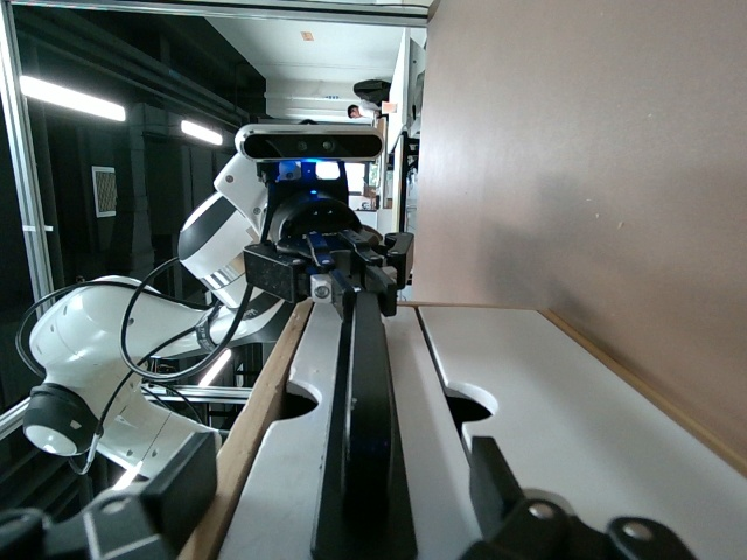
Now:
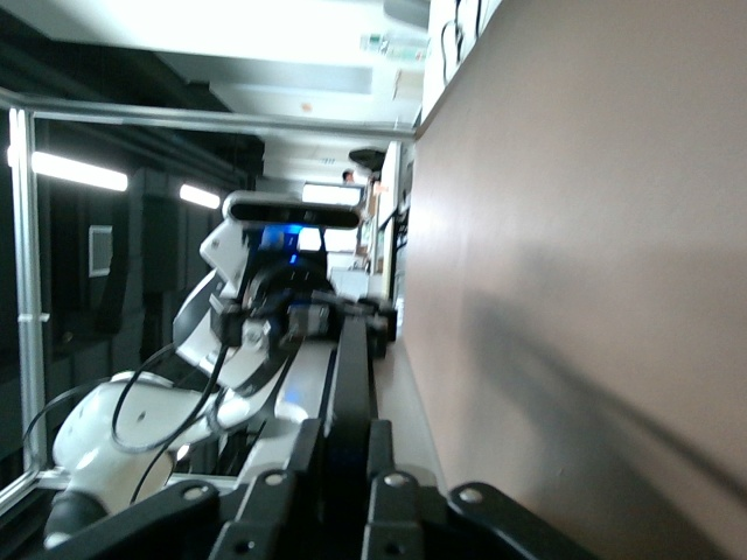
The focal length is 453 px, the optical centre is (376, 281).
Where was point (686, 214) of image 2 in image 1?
out of view
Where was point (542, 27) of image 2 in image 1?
out of view
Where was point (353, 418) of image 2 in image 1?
moved
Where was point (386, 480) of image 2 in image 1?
on the gripper
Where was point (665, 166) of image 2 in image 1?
out of view
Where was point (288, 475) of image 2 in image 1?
on the gripper
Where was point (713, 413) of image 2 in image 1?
out of view
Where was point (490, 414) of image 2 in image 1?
[525, 235]
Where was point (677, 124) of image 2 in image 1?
out of view
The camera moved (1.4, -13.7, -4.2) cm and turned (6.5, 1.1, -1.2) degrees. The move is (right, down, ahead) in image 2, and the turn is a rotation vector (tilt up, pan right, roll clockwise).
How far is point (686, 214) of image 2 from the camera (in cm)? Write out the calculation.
Match in image 1: out of view, so can't triangulate
Estimated depth ≈ 21.0 cm
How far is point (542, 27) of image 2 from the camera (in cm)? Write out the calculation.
Match in image 1: out of view, so can't triangulate
Estimated depth ≈ 40.8 cm
